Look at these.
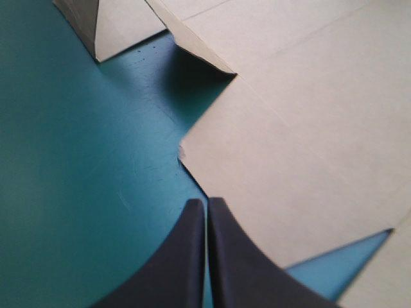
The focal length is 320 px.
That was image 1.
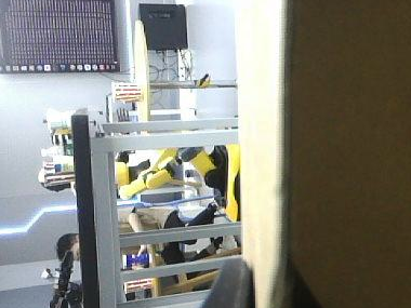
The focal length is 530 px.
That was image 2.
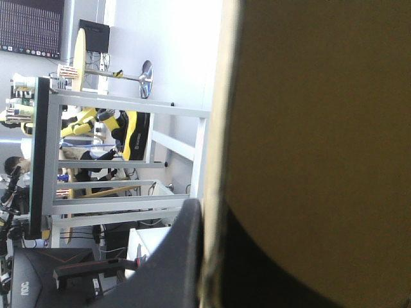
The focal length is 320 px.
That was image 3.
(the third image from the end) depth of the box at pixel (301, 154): 10.8 inches
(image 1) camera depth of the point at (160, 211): 9.8 inches
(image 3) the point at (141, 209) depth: 87.4 inches
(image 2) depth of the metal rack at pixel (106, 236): 72.6 inches
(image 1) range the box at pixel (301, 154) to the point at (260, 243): 3.3 inches
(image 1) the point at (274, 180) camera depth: 10.3 inches
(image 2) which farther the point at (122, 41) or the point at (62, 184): The point at (122, 41)
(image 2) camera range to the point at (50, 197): 247.8 inches
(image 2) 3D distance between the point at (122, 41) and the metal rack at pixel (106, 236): 181.8 inches
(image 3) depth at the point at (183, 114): 77.1 inches
